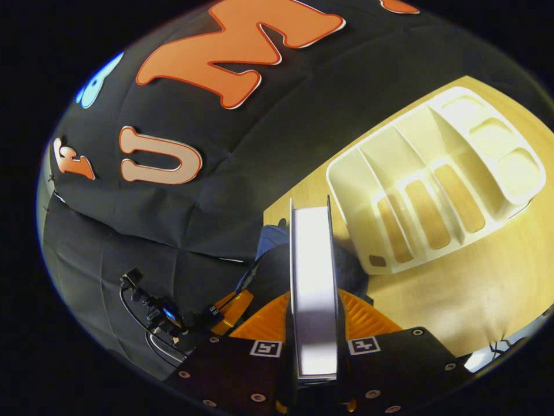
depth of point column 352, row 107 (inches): 15.7
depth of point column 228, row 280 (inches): 35.7
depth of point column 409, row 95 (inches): 13.3
